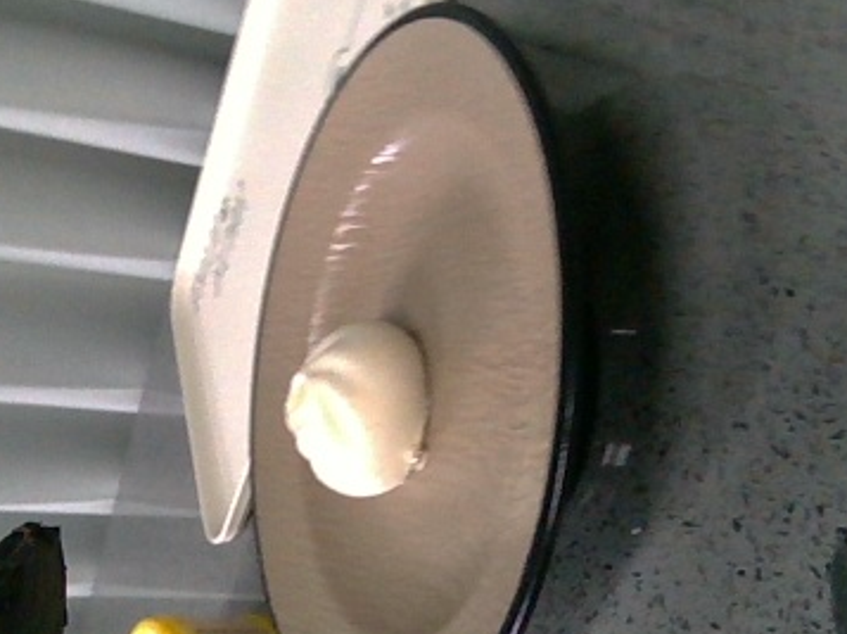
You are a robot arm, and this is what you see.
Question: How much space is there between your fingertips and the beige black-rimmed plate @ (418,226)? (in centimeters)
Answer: It's 23.3 centimetres.

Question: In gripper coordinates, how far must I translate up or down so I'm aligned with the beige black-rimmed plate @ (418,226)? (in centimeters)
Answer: Go 5.9 centimetres down.

